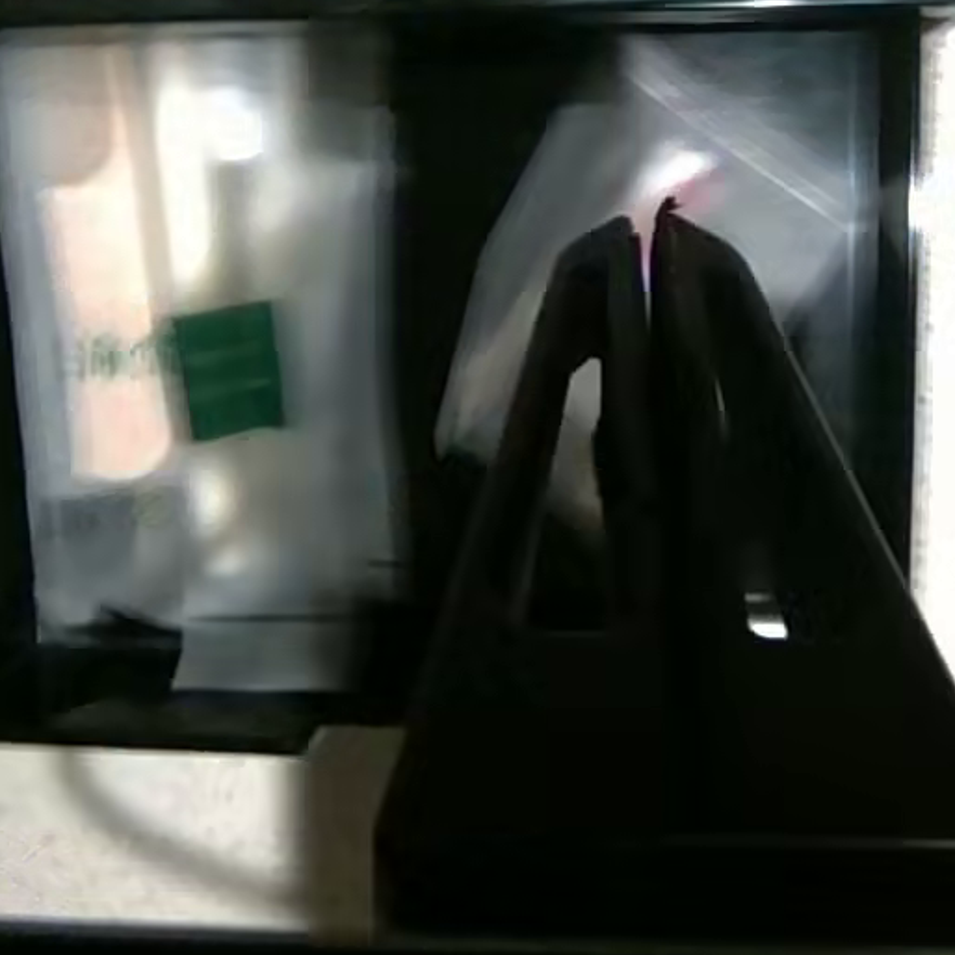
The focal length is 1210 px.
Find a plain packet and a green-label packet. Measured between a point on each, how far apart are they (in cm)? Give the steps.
Plain packet: at (770, 140), depth ~ 24.8 cm
Green-label packet: at (192, 361), depth ~ 26.4 cm
Difference in the image plane ~ 13.2 cm
Depth difference = 26.4 - 24.8 = 1.6 cm
Total distance = sqrt(difference in the image plane**2 + depth difference**2) = sqrt(13.2**2 + 1.6**2) = 13.3 cm
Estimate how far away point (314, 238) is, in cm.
25.8
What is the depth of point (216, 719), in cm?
26.1
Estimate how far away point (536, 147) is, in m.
0.250
